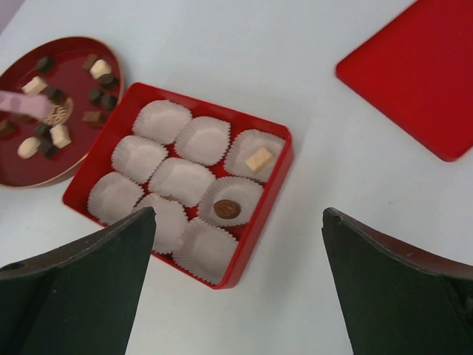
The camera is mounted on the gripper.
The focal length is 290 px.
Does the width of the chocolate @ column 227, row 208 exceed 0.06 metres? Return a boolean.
false
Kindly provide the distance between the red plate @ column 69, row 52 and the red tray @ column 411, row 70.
59.8 centimetres
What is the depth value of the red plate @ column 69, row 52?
55.8 centimetres
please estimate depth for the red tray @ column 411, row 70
38.6 centimetres
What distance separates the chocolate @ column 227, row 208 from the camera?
36.8 centimetres
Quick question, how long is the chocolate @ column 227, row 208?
3.4 centimetres
